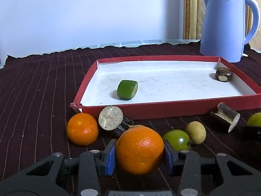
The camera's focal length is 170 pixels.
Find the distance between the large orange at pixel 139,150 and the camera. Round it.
Around 12 centimeters.
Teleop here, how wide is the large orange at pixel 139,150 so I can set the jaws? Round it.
Around 4 centimeters.
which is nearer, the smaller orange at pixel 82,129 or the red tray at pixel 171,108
The smaller orange.
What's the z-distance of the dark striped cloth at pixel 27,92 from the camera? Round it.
Around 34 centimeters.
